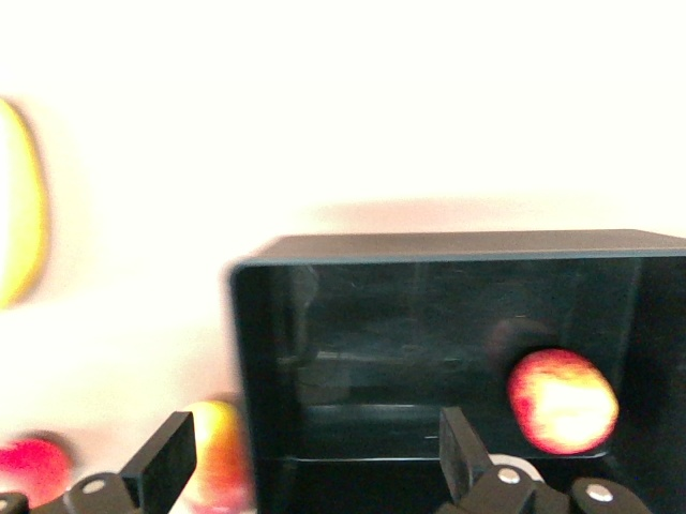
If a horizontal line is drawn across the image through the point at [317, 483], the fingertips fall above it.
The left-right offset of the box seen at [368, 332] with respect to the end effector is 0.029 metres to the right.
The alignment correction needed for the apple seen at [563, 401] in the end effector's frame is 0.168 metres to the right and 0.051 metres down.
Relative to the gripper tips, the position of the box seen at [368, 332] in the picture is higher.
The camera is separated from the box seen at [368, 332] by 0.357 metres.
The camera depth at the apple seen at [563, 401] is 0.300 metres.
